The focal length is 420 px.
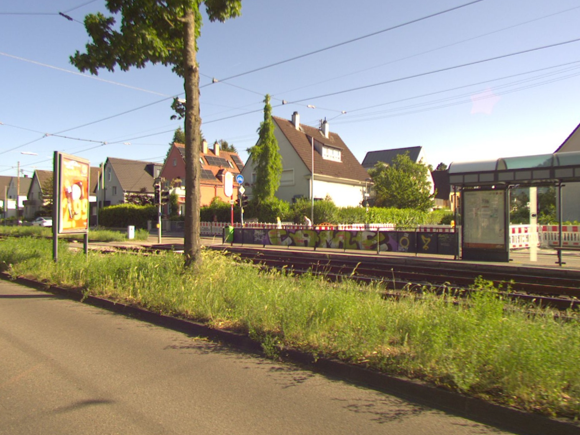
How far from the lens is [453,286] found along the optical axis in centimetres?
965

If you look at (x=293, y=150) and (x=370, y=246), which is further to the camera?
(x=293, y=150)

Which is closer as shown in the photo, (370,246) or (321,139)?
(370,246)

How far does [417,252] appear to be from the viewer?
1434cm

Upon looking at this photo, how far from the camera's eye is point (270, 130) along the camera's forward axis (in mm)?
32874

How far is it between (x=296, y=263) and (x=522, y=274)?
6.86 metres

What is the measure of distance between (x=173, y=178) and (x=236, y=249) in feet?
103

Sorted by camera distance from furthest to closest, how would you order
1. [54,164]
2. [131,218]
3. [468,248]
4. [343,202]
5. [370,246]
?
[131,218] → [343,202] → [370,246] → [468,248] → [54,164]

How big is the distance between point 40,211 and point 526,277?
240 ft

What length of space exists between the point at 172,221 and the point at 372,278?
38894 mm

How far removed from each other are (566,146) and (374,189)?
21.6 metres

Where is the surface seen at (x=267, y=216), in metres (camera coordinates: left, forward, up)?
(1.70, 31.82, 0.11)

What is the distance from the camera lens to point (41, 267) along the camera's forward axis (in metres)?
9.79

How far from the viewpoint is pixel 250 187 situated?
42158mm

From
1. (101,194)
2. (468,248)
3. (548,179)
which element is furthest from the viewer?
(101,194)

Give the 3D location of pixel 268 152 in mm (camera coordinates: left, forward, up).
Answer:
(1695, 32542, 5010)

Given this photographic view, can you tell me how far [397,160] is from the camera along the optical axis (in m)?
51.0

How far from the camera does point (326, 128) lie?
46077 millimetres

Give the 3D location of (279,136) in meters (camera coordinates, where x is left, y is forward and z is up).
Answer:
(1.01, 39.77, 7.52)

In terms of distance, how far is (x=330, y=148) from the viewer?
43.0 metres

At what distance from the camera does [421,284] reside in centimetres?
1025

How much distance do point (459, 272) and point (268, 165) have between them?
73.3 feet

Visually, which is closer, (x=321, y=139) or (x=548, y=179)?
(x=548, y=179)
